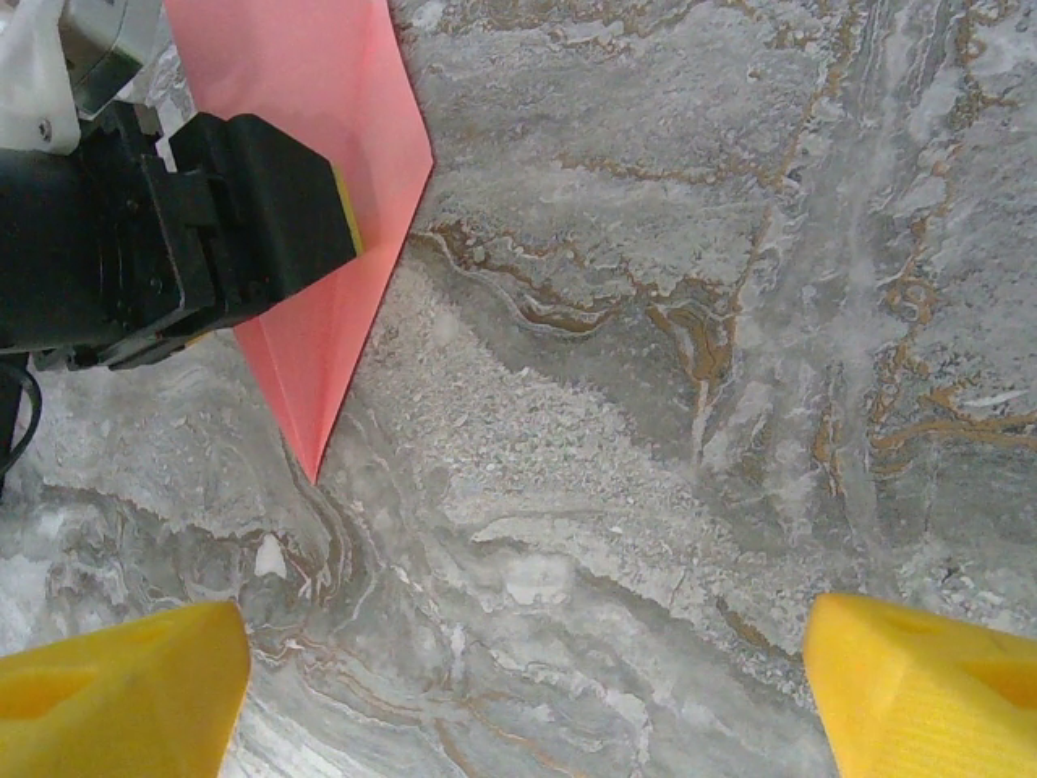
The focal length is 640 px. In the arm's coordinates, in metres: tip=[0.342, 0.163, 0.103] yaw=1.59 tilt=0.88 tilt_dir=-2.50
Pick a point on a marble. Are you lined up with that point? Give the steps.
Marble: pixel (697, 376)
Where the gripper would land if it went straight down: (719, 589)
Error right in the image ≈ 0.000 m
Error up in the image ≈ 0.056 m
Image right, in the arm's axes = (cos(yaw), sin(yaw)) = (cos(1.59), sin(1.59)) = (-0.019, 1.000)
Image up, in the arm's axes = (-sin(yaw), cos(yaw)) = (-1.000, -0.019)
Move = error right × image right + error up × image up = 0.000 × (-0.019, 1.000) + 0.056 × (-1.000, -0.019) = (-0.056, -0.001) m
Goal = tip + move = (0.342, 0.163) + (-0.056, -0.001) = (0.286, 0.162) m
Length of the move = √((-0.056)² + (-0.001)²) = 0.056 m
Lined up (within 0.02 m)? 0.056 ≥ 0.02, so no
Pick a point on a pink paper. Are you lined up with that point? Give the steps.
Pink paper: pixel (315, 65)
Where the gripper would land if it went straight down: (719, 589)
Error right in the image ≈ -0.149 m
Error up in the image ≈ 0.217 m
Image right, in the arm's axes = (cos(yaw), sin(yaw)) = (cos(1.59), sin(1.59)) = (-0.019, 1.000)
Image up, in the arm's axes = (-sin(yaw), cos(yaw)) = (-1.000, -0.019)
Move = error right × image right + error up × image up = -0.149 × (-0.019, 1.000) + 0.217 × (-1.000, -0.019) = (-0.214, -0.153) m
Goal = tip + move = (0.342, 0.163) + (-0.214, -0.153) = (0.128, 0.010) m
Length of the move = √((-0.214)² + (-0.153)²) = 0.263 m
Lined up (within 0.02 m)? 0.263 ≥ 0.02, so no
